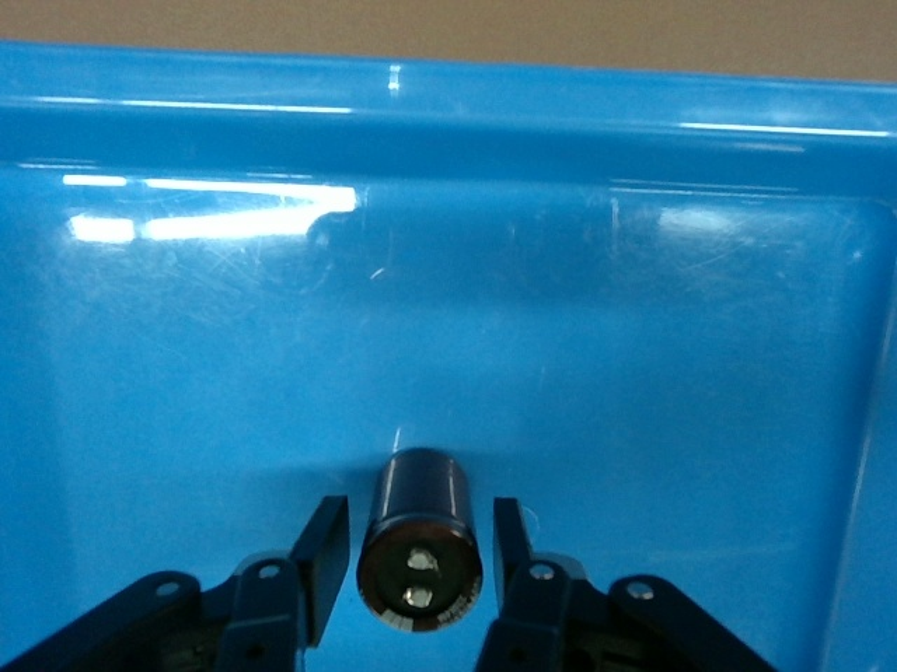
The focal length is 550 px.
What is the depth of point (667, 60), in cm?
15.0
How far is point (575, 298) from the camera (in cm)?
16.2
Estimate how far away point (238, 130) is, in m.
0.131
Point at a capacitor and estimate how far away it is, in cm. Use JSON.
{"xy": [421, 539], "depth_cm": 12.7}
